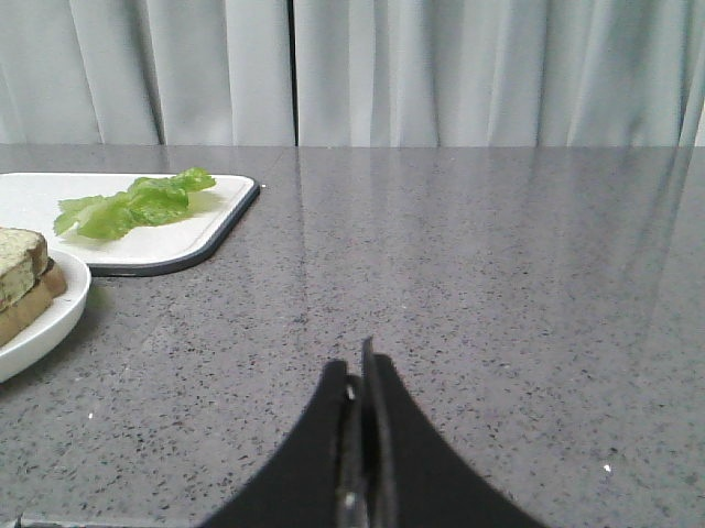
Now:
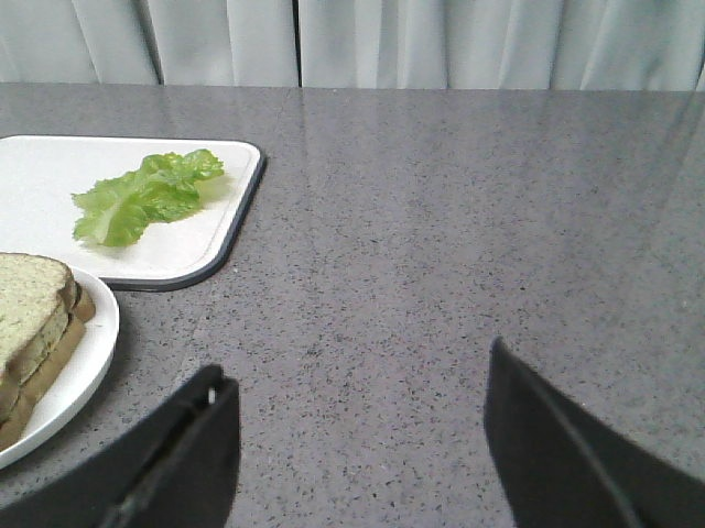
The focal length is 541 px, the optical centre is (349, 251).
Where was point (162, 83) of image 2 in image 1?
[163, 143]
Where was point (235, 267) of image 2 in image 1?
[220, 260]
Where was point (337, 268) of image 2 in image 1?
[329, 260]
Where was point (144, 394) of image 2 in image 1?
[109, 353]
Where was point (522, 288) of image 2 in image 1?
[525, 273]
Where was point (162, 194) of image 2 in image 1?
[151, 202]
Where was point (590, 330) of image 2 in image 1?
[603, 302]
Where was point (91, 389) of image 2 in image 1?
[49, 340]
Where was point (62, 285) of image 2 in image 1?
[33, 246]
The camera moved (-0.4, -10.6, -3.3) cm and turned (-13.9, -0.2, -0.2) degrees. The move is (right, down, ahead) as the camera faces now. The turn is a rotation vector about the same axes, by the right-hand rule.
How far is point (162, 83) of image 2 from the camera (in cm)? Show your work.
In image 1: (163, 143)
Lens distortion: small
Corrected for the turn = (163, 143) rotated by (13.9, 0.2, 0.2) degrees = (150, -4)
Parallax in y = -4 - 83 = -87 px
Pixels from centre = -4 - 251 = -255 px
Depth = (focal length * move down - pixels from centre * move ahead) / parallax = (541 * (-10.6) - (-255) * (-3.3)) / (-87) = (-5734.6 - 841.5) / (-87) = -6576.1 / (-87) = 75.6 cm
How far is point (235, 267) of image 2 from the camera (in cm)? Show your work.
In image 1: (220, 260)
Lens distortion: small
Corrected for the turn = (220, 260) rotated by (13.9, 0.2, 0.2) degrees = (219, 126)
Parallax in y = 126 - 267 = -141 px
Pixels from centre = 126 - 251 = -125 px
Depth = (focal length * move down - pixels from centre * move ahead) / parallax = (541 * (-10.6) - (-125) * (-3.3)) / (-141) = (-5734.6 - 412.5) / (-141) = -6147.1 / (-141) = 43.6 cm
